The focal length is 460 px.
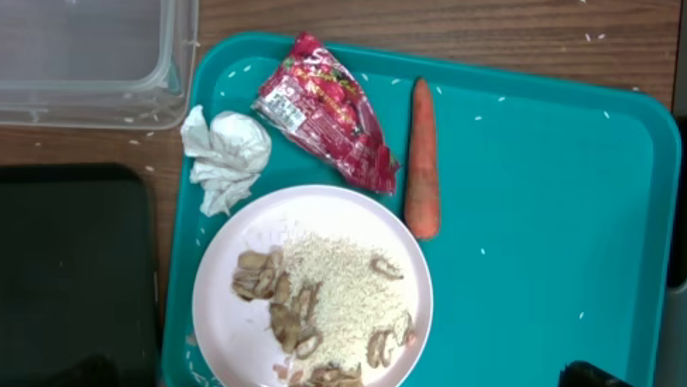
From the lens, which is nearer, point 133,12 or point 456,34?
point 133,12

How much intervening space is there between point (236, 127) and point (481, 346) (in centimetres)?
26.9

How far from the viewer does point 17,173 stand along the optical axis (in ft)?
1.137

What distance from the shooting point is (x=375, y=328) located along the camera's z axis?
1.192 ft

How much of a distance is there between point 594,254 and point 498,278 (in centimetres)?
9.0

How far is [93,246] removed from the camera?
349mm

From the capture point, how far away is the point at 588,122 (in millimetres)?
401

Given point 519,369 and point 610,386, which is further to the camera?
point 519,369

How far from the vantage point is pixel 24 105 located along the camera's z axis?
32.1cm

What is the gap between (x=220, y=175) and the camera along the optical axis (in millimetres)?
334

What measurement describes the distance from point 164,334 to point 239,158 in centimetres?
14.6

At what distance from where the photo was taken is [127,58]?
1.178ft

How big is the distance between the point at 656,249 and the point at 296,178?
317mm

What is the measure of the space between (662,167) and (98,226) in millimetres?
474

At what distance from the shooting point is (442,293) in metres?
0.382

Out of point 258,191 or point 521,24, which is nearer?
point 258,191

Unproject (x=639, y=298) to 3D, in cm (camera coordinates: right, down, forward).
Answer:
(26.2, 9.3, 39.8)

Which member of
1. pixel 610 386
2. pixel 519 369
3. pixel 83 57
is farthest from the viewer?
pixel 519 369

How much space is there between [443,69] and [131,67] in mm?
247

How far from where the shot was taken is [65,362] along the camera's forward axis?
0.344m

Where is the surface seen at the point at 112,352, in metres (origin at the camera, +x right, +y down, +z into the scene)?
(-0.180, 0.123, 0.347)

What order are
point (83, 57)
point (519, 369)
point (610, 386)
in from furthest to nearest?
1. point (519, 369)
2. point (83, 57)
3. point (610, 386)

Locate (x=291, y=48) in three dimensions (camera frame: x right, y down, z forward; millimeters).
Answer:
(-39, -108, 348)
